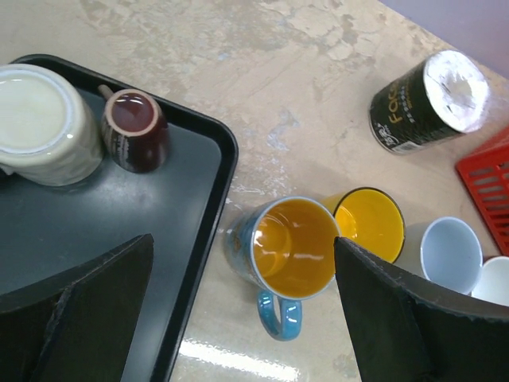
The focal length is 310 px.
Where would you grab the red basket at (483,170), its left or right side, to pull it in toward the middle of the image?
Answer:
left
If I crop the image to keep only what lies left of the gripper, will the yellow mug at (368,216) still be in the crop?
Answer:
no
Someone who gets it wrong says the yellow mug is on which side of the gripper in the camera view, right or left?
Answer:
left
